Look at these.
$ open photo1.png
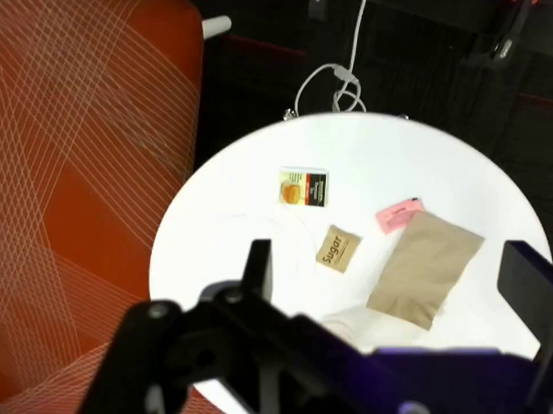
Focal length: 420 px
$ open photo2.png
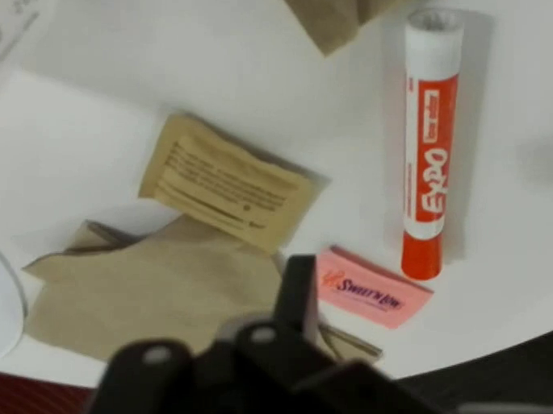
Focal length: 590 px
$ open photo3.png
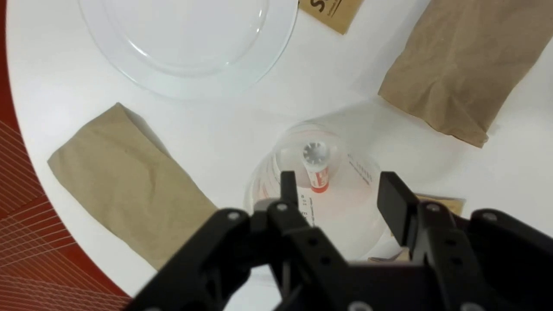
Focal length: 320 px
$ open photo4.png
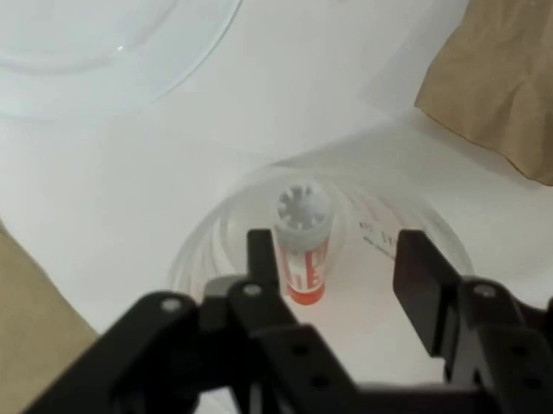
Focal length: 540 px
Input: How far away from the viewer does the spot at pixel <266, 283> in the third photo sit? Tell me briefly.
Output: Maybe 343 millimeters.
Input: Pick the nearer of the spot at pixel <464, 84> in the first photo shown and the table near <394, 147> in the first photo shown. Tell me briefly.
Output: The table near <394, 147> in the first photo shown is in front.
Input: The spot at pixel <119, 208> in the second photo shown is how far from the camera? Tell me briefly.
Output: About 268 millimeters from the camera.
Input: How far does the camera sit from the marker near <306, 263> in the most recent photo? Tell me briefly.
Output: Approximately 238 millimeters.
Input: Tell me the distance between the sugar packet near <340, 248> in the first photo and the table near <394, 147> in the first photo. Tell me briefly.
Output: They're about 162 millimeters apart.
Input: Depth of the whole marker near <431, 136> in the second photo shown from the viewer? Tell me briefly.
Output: Roughly 206 millimeters from the viewpoint.
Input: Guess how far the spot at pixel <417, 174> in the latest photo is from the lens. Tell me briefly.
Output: It's about 261 millimeters away.
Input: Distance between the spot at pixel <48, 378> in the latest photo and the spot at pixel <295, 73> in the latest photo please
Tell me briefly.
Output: It comes to 194 millimeters.
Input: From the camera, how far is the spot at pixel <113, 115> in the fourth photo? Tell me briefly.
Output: I'd estimate 245 millimeters.
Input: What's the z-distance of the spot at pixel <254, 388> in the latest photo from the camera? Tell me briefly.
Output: Its depth is about 105 millimeters.
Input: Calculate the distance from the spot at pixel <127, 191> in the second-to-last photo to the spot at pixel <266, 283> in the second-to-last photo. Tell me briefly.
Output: Approximately 174 millimeters.
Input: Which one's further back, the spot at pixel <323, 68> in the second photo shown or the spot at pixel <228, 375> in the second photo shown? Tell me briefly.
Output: The spot at pixel <323, 68> in the second photo shown, I'd say.
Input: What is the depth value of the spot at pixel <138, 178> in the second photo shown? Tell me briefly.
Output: 255 millimeters from the camera.
